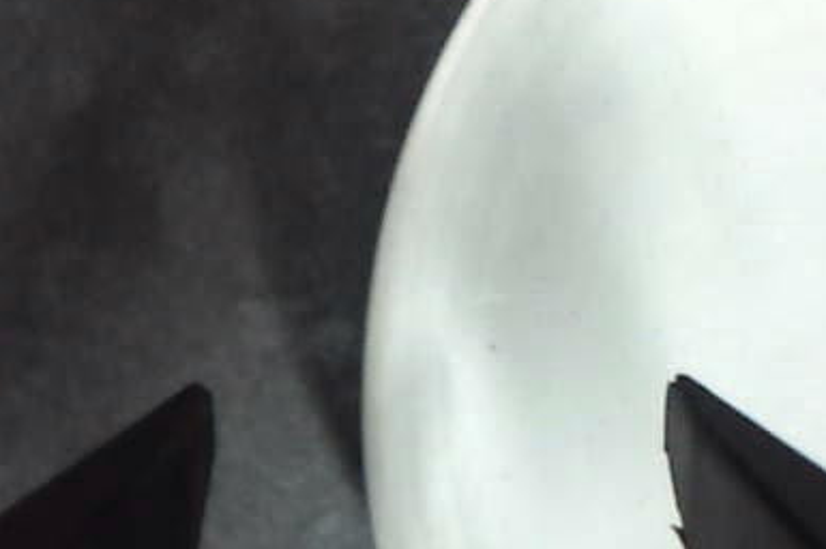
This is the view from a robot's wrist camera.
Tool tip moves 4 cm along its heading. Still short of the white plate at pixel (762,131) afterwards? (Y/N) Y
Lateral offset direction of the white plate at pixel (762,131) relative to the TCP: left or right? right
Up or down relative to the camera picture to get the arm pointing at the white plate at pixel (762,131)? up
